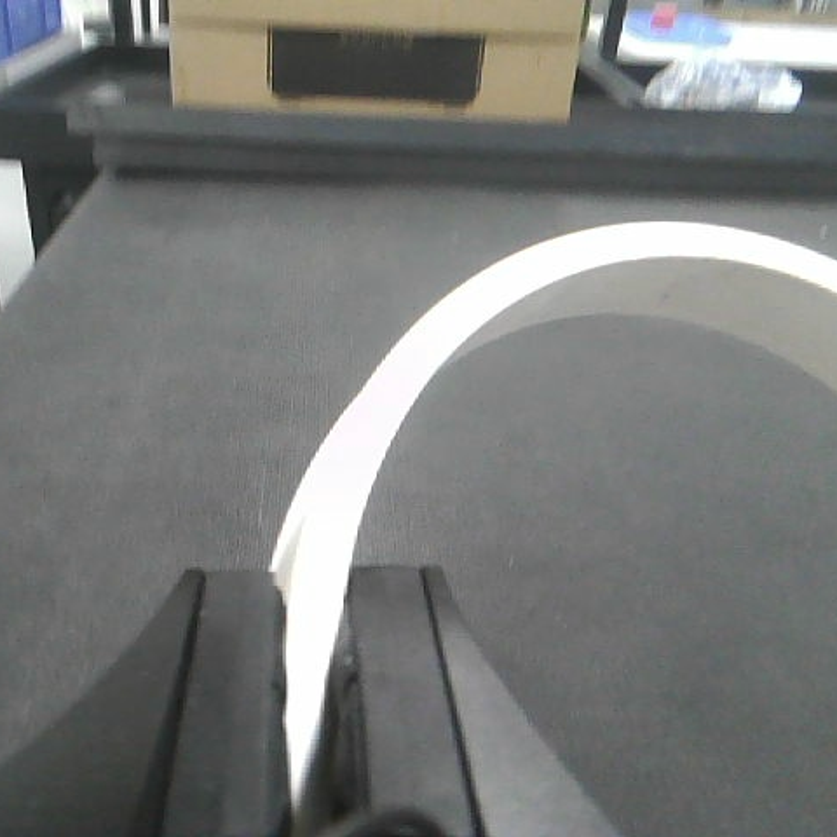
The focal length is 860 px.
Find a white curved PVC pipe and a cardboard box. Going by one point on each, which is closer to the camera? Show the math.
White curved PVC pipe: at (313, 553), depth ≈ 10.3 cm
Cardboard box: at (476, 60), depth ≈ 98.0 cm
Compare the depths: 10.3 < 98.0
Closer to the camera: white curved PVC pipe
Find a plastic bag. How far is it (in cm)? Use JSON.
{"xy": [740, 82], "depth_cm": 167.2}
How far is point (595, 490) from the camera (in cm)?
52.5
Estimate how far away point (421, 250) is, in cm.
85.6
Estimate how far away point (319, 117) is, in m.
0.986
